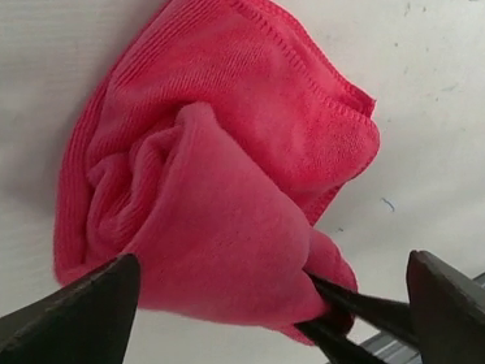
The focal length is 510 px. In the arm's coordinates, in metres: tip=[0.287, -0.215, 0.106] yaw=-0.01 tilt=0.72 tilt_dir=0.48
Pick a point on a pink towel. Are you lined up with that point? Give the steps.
Pink towel: at (222, 133)
Where the gripper would land, going straight down: (207, 198)
Gap right in the picture ≈ 0.018 m
Gap up in the picture ≈ 0.012 m
Picture right, in the arm's axes = (cos(yaw), sin(yaw)) = (cos(-0.01), sin(-0.01)) = (1.000, -0.010)
Picture up, in the arm's axes = (-sin(yaw), cos(yaw)) = (0.010, 1.000)
Move = gap right × picture right + gap up × picture up = 0.018 × (1.000, -0.010) + 0.012 × (0.010, 1.000) = (0.018, 0.012) m
New position = tip + move = (0.287, -0.215) + (0.018, 0.012) = (0.305, -0.203) m
Distance to move = √(0.018² + 0.012²) = 0.022 m
Lined up (within 0.02 m)? 0.022 ≥ 0.02, so no
